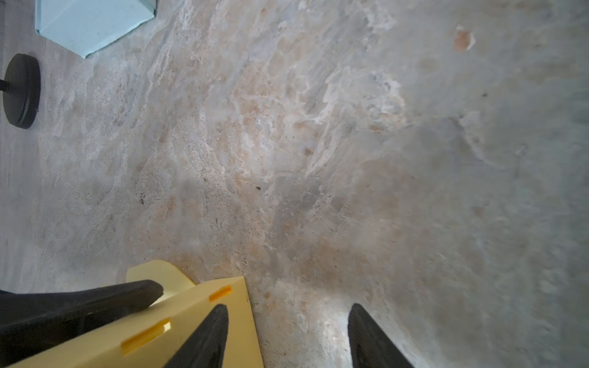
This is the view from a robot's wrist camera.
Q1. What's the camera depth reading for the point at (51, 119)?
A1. 0.317m

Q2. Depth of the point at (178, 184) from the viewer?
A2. 0.186m

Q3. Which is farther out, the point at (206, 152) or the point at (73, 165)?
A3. The point at (73, 165)

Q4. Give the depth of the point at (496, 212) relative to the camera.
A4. 0.092m

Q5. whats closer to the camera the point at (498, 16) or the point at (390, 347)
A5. The point at (390, 347)

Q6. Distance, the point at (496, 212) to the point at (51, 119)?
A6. 0.517m

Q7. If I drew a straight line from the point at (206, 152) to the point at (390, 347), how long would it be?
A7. 0.165m

